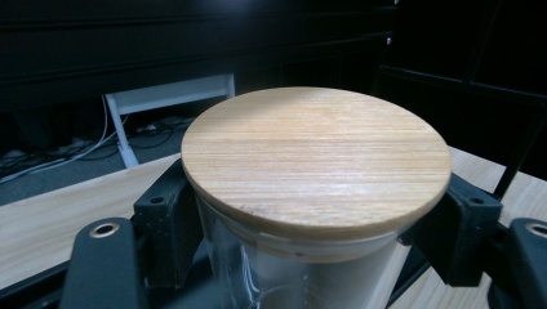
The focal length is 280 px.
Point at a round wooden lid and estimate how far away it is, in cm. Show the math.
Position in the image: (314, 162)
Edge pixels: (183, 164), (450, 164)
Size in the image = 450 - 183 = 267 px
Physical size ≈ 6.8 cm
Depth = focal length · physical size / size in the image = 280 · 6.8 / 267 = 7.1 cm
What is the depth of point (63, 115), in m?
1.729
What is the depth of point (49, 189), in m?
1.448
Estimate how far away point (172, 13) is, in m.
0.209
